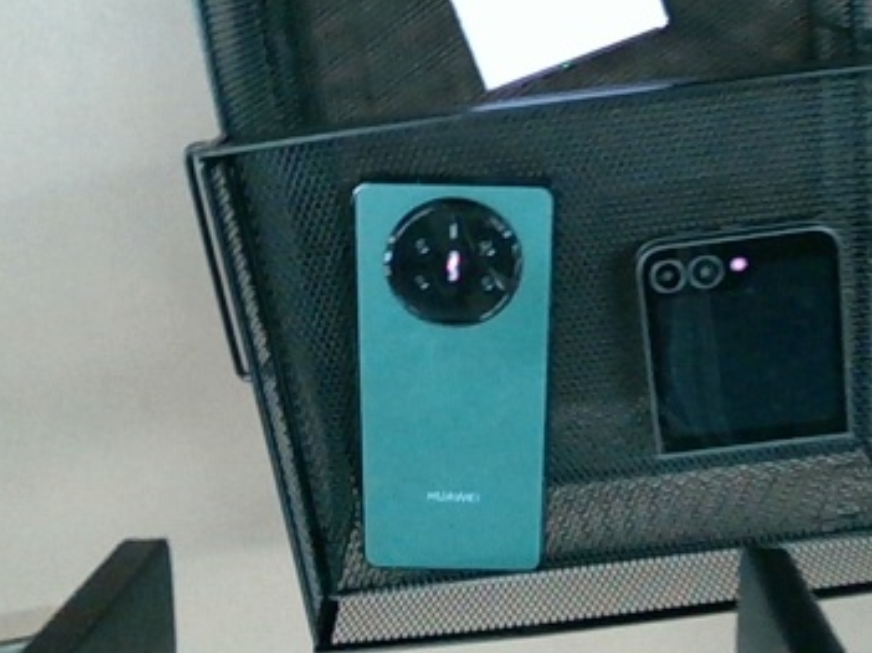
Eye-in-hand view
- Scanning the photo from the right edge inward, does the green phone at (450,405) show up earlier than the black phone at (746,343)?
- no
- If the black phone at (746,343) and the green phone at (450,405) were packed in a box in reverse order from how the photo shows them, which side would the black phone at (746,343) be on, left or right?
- left
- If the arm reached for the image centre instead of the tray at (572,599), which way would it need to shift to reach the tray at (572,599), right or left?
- right
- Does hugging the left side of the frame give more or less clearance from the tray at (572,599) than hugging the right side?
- more
